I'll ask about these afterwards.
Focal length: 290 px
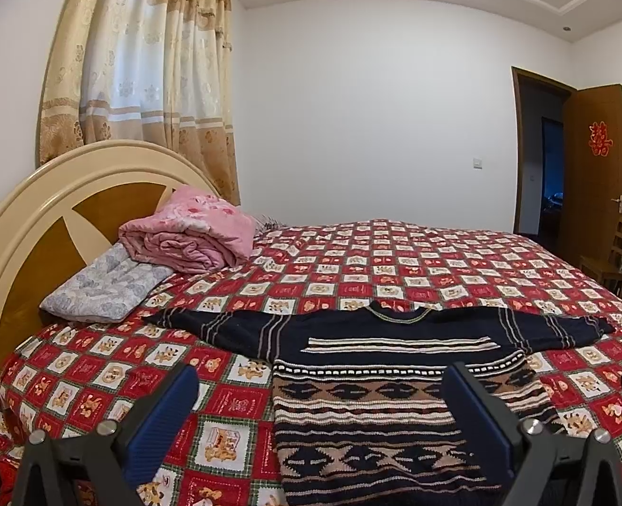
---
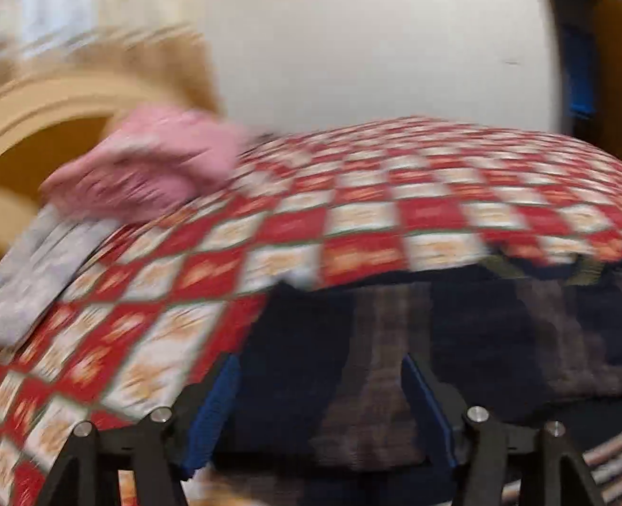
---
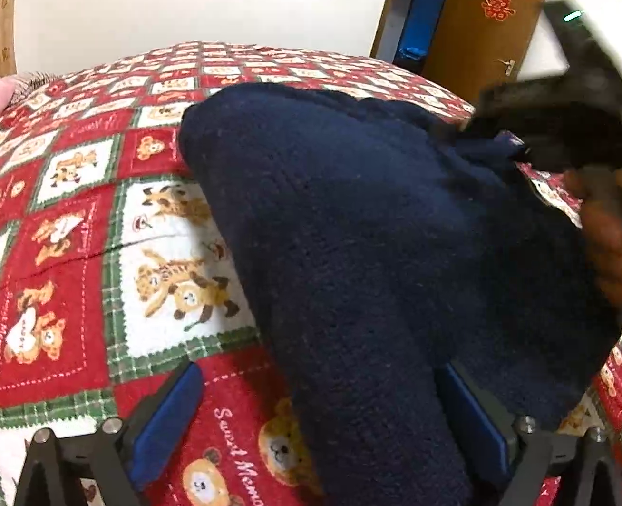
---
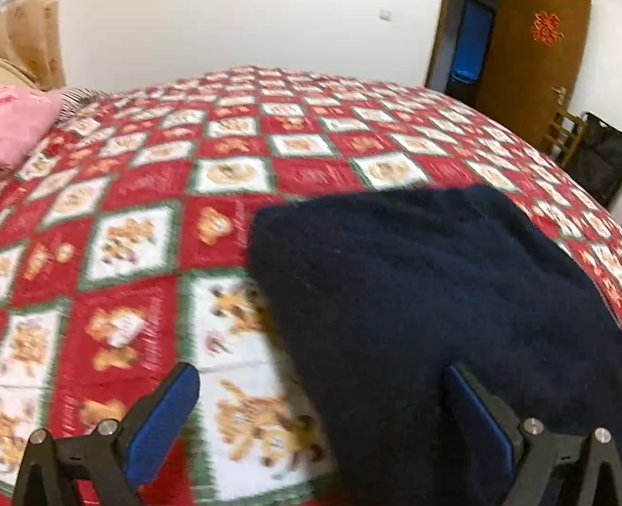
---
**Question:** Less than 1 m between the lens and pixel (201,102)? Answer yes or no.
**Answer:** yes

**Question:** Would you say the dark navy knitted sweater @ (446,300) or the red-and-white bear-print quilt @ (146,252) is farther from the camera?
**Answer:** The red-and-white bear-print quilt sits farther back.

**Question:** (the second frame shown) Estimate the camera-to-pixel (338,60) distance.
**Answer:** Looks like 1.55 m.

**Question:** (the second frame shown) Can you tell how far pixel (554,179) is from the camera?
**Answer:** The camera is 0.48 m from pixel (554,179).

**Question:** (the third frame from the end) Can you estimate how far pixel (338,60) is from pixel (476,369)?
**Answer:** Around 1.90 m, point to point.

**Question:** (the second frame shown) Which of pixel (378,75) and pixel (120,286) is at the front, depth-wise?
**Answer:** It's pixel (120,286).

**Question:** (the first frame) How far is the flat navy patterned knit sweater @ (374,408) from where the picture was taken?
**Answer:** 0.37 m or so.

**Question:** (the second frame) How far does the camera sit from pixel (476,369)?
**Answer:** It's 0.17 m away.

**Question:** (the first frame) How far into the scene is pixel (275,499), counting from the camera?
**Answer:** I'd estimate 0.26 m.

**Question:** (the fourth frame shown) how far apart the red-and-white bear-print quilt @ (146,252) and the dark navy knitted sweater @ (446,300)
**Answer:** About 0.22 m.

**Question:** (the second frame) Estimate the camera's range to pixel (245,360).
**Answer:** 0.23 m, roughly.

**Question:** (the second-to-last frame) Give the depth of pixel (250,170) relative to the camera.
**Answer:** Roughly 0.12 m from the viewpoint.

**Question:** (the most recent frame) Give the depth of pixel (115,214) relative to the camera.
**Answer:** Roughly 0.24 m from the viewpoint.

